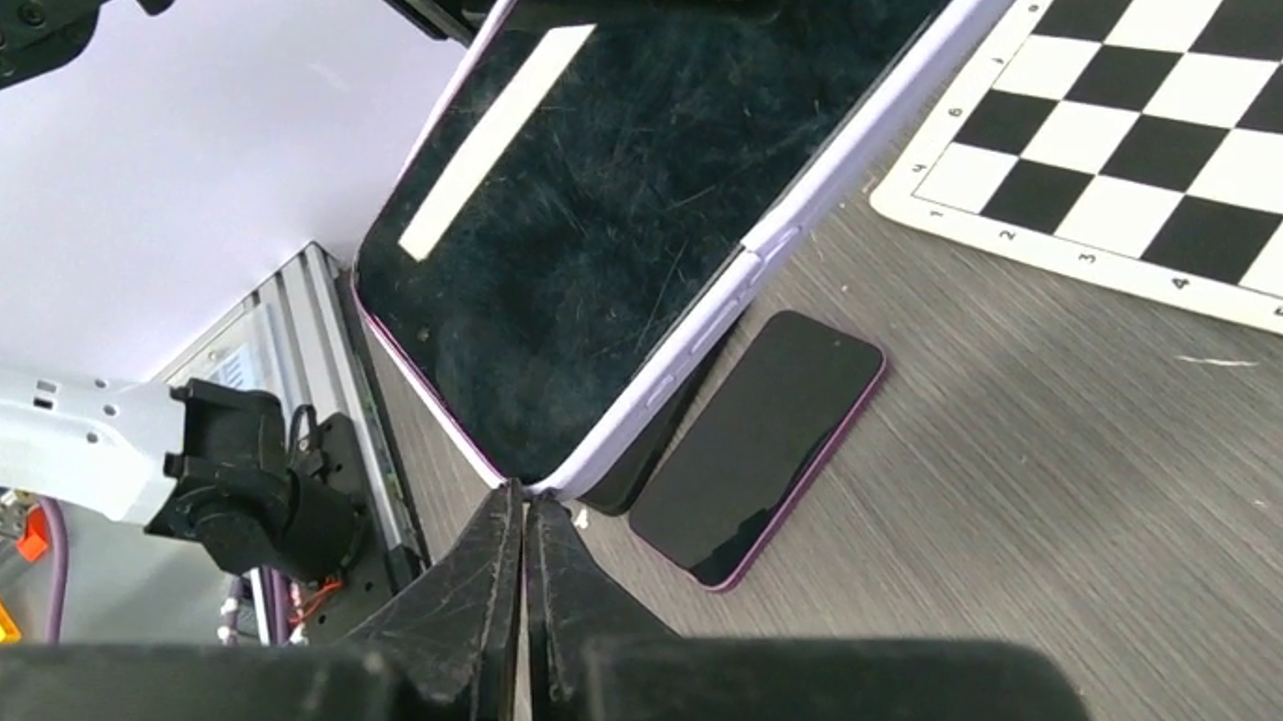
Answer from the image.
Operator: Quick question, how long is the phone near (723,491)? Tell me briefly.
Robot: Around 14.5 cm long.
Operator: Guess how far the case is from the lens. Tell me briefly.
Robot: Approximately 11.0 cm.
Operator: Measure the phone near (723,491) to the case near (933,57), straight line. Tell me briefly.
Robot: roughly 31.5 cm
